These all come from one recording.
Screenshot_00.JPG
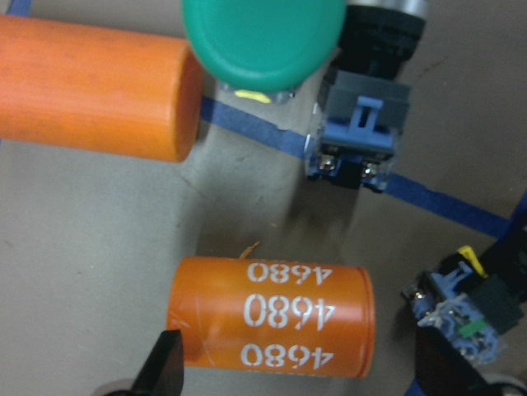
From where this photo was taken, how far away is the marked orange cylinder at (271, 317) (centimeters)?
14.1 cm
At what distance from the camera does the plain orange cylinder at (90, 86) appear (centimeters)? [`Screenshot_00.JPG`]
12.5 cm
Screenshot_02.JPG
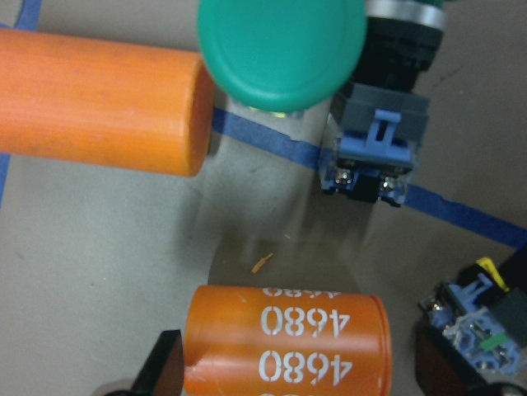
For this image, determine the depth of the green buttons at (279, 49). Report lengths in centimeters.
8.5 cm
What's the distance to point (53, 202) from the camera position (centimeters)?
17.9 cm
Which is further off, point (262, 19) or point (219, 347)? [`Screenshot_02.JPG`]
point (219, 347)
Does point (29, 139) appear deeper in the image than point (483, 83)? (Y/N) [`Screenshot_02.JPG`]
N
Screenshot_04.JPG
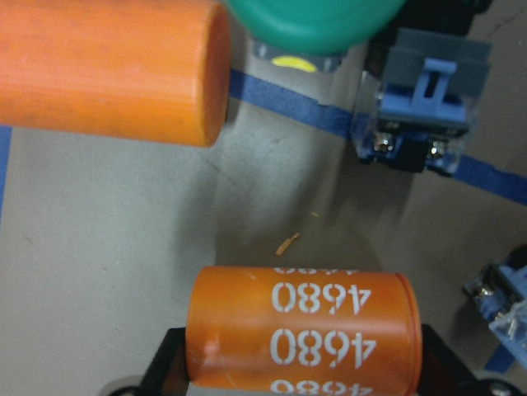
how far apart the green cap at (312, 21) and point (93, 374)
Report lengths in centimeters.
20.3 cm
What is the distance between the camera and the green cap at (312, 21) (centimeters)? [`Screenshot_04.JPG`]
6.8 cm
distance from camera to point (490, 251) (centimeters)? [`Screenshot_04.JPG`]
15.8 cm
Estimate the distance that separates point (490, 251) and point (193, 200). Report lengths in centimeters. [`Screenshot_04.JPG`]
12.6 cm
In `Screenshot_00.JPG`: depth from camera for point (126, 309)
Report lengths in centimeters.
19.5 cm
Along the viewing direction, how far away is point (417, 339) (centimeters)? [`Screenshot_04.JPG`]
11.6 cm
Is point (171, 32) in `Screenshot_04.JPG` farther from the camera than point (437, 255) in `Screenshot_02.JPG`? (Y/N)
N
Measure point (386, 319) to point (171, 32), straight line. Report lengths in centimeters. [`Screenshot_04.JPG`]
10.4 cm
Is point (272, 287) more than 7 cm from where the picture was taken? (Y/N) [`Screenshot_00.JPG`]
Y
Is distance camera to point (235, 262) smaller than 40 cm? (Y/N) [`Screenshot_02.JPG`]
Y
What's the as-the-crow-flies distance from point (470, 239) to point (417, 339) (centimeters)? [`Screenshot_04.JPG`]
6.2 cm
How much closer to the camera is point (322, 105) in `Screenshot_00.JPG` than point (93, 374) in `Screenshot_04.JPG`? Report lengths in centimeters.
5.9 cm
